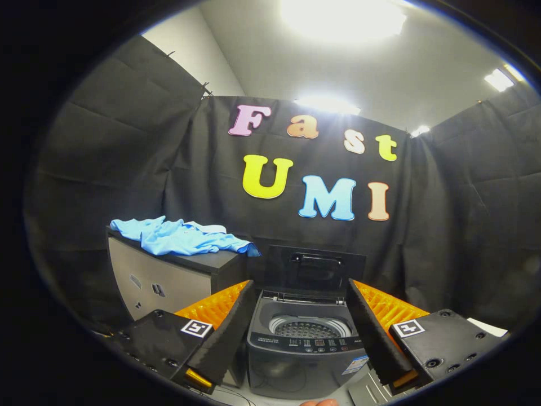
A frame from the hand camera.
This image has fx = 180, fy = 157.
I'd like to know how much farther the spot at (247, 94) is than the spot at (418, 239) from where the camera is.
1519 millimetres

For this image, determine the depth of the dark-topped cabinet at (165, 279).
320 millimetres

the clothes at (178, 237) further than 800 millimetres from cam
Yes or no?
No

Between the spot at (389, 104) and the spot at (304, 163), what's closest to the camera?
The spot at (304, 163)

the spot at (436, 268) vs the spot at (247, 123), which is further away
The spot at (247, 123)

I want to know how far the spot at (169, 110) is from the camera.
950 millimetres

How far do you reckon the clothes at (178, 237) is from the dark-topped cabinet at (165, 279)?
142 millimetres

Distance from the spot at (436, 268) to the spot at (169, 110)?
2062 millimetres

